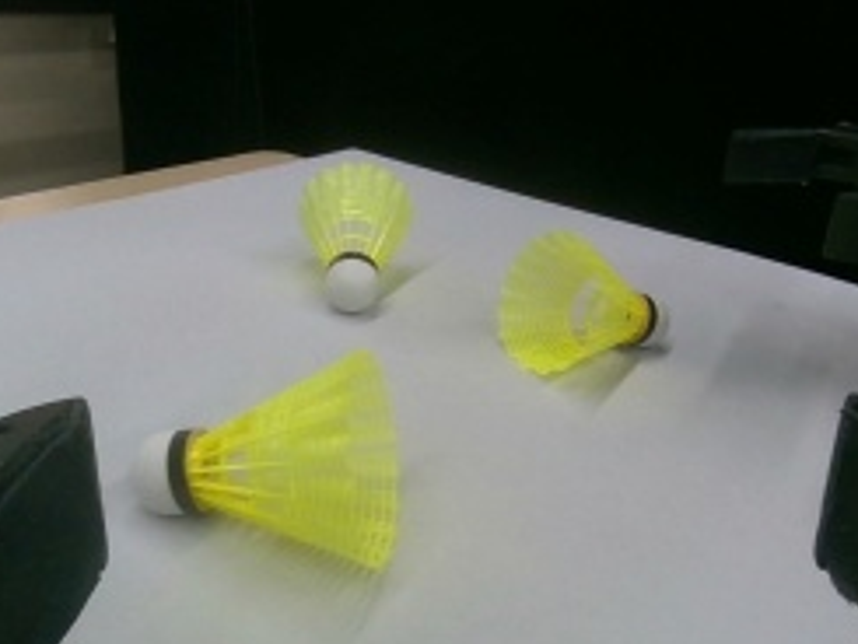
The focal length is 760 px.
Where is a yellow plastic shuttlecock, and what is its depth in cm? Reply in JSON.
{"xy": [576, 313], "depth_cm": 37.3}
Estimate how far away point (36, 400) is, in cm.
28.6
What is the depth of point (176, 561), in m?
0.221
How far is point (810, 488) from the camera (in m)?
0.287
